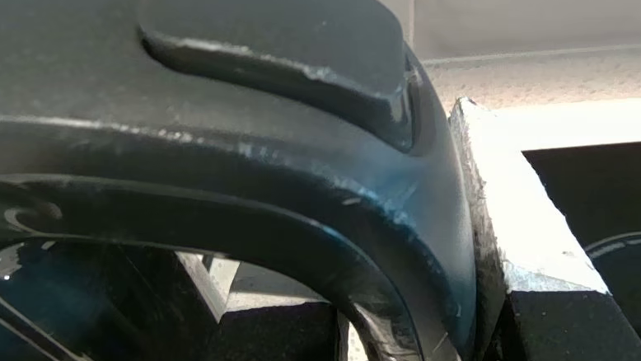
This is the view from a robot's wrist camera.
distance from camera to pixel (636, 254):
14 inches
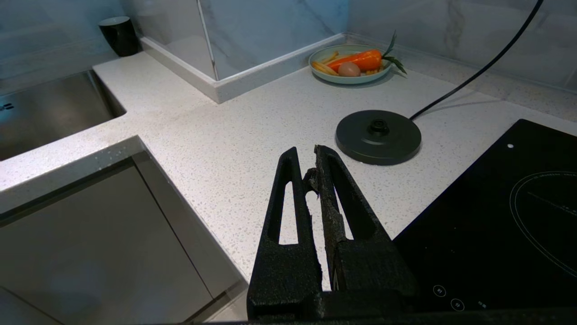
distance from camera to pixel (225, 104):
25 inches
